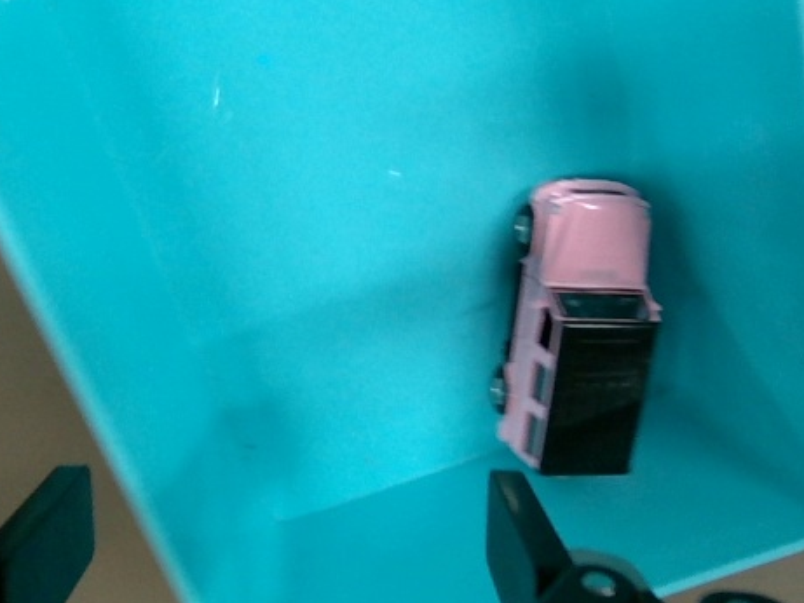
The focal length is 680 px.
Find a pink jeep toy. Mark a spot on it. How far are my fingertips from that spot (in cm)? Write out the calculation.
Where the fingertips would meet: at (296, 485), depth ~ 16.4 cm
Pink jeep toy: at (579, 326), depth ~ 24.4 cm
Forward = object depth - fingertip depth = 24.4 - 16.4 = 8.0 cm
Right of the fingertips ~ 9.7 cm
Down from the fingertips ~ -2.8 cm
Distance = sqrt(forward**2 + right**2 + down**2) = sqrt(8.0**2 + 9.7**2 + (-2.8)**2) = 12.9 cm
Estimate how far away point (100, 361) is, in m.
0.20
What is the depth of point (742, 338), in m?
0.25
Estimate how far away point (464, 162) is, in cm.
27.1
